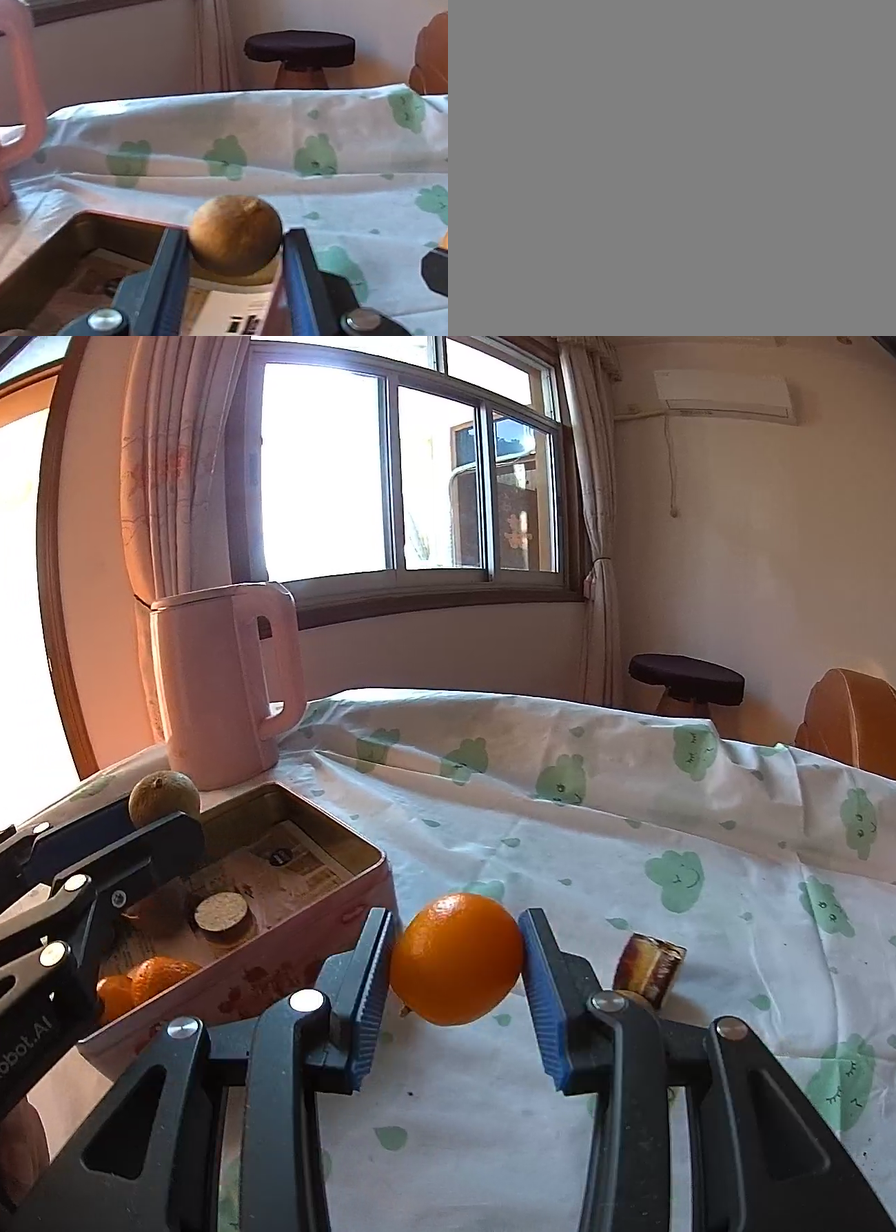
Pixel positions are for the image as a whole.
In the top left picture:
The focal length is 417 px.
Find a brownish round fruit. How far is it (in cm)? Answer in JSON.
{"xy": [236, 234], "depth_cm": 11.0}
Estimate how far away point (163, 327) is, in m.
0.080
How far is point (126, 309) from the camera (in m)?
0.083
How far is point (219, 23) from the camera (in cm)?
232.3
